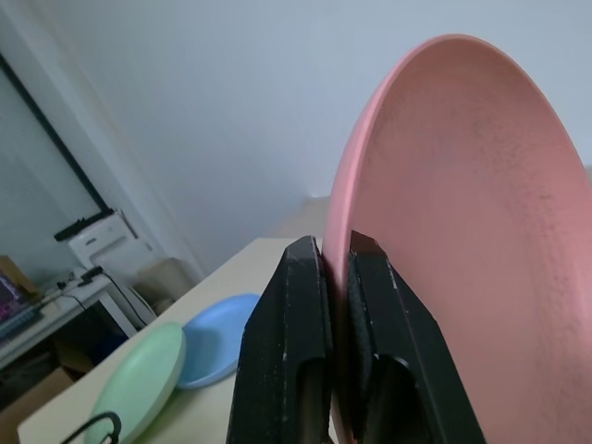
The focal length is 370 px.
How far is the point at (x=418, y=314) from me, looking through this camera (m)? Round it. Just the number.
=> 0.07
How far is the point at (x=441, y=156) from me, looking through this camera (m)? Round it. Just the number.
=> 0.15
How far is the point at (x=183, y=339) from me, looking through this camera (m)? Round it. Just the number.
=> 0.51
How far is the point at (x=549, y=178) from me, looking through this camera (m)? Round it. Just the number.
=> 0.18
